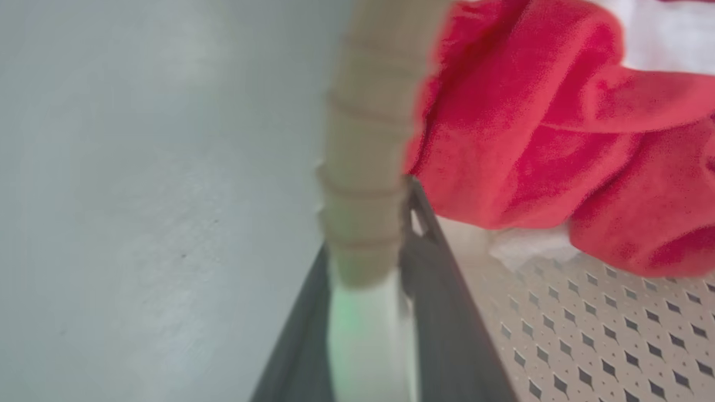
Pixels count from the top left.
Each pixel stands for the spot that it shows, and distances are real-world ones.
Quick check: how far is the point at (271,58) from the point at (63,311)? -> 0.171 m.
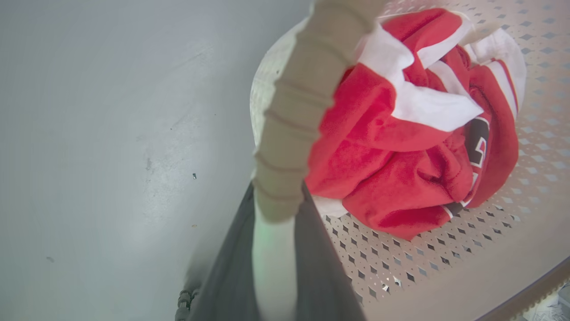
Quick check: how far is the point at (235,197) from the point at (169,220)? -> 0.114 m.
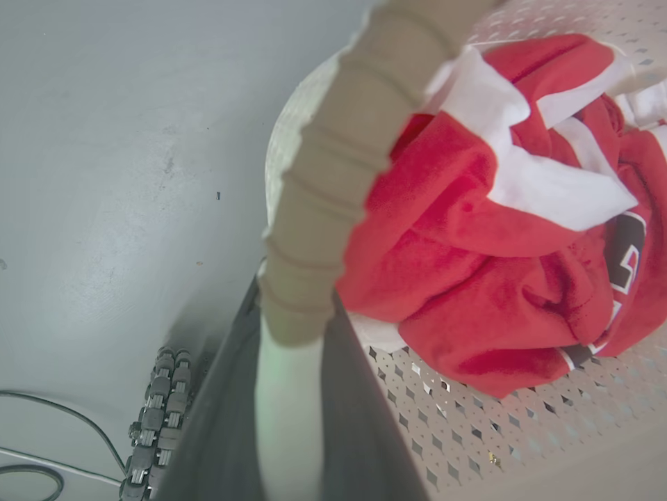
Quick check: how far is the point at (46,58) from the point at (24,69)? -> 0.028 m.
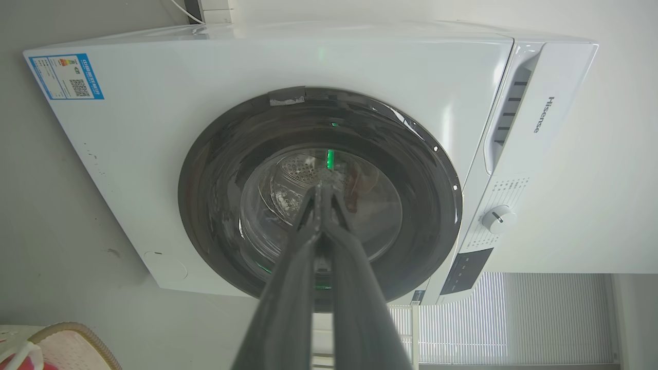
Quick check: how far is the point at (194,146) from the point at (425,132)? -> 0.351 m.
